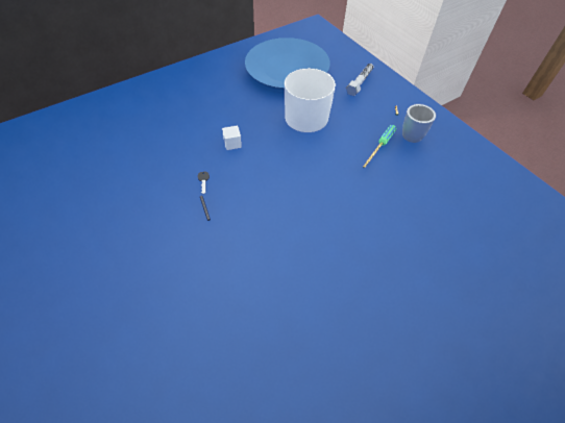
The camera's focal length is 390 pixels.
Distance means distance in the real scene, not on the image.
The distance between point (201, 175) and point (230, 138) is 3in.
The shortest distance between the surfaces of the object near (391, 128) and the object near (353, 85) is 4in.
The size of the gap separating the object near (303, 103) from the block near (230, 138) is 4in.
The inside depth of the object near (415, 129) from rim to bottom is 2in.
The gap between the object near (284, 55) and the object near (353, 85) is 2in.
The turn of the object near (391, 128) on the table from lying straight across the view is 56 deg.
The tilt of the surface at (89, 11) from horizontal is 90 deg.
